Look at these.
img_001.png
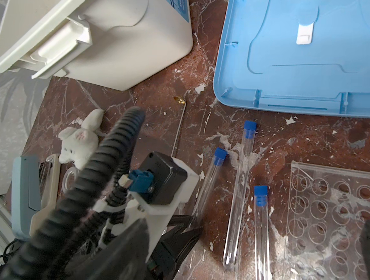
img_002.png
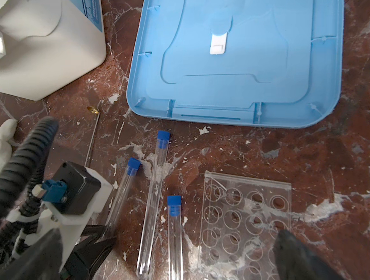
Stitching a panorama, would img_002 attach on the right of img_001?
yes
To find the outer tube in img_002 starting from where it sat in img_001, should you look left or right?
left
